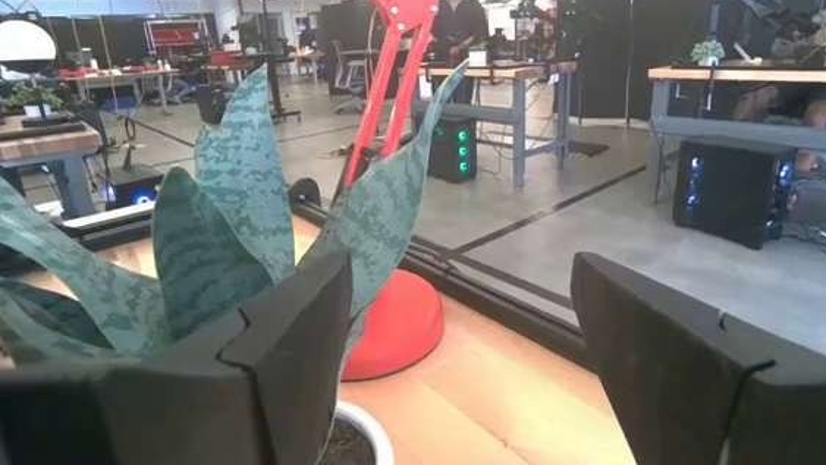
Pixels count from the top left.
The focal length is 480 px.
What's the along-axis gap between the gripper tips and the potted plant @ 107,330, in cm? 3.0cm
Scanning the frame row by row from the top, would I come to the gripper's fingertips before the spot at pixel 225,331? yes
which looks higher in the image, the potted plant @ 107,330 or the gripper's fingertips the gripper's fingertips
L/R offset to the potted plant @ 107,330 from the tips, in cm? 11.0cm left
